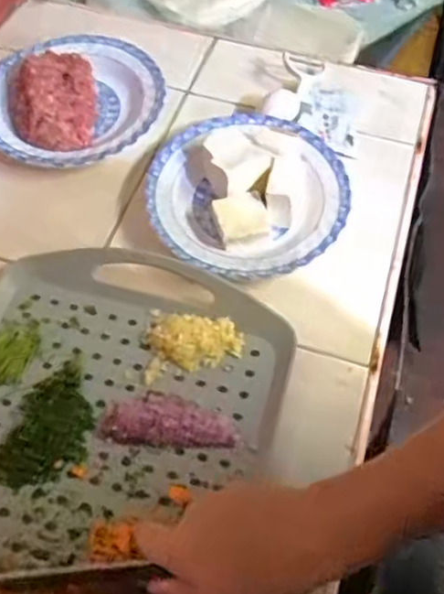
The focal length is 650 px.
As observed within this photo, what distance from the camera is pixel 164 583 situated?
0.48 m

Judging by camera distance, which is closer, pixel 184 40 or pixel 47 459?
pixel 47 459

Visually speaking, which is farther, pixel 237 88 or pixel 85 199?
pixel 237 88

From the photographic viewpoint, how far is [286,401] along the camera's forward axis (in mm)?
627

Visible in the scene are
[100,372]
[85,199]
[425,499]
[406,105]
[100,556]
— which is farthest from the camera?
[406,105]

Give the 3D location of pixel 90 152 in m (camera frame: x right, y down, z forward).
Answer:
(-0.149, -0.165, 0.730)

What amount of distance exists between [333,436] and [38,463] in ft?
0.85

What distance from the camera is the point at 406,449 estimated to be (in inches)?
17.54

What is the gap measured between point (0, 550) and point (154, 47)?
582 mm

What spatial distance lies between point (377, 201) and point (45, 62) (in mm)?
430

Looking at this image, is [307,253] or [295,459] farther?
[307,253]

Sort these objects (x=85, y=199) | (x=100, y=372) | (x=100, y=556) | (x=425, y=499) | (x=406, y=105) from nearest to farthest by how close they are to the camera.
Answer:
1. (x=425, y=499)
2. (x=100, y=556)
3. (x=100, y=372)
4. (x=85, y=199)
5. (x=406, y=105)

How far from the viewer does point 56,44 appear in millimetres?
799

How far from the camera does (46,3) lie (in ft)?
2.86

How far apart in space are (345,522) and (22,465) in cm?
29.5

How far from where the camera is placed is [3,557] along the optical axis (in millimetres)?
571

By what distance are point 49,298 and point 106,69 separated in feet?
1.06

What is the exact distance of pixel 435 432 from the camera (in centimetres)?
43.9

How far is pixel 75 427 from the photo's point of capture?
24.06 inches

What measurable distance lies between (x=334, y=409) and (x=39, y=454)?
0.27m

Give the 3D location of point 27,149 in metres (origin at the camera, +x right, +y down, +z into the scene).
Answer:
(-0.220, -0.168, 0.730)

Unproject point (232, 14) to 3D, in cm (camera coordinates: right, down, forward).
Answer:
(1.6, -44.6, 97.5)

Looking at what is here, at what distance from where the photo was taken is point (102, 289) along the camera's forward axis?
2.189ft
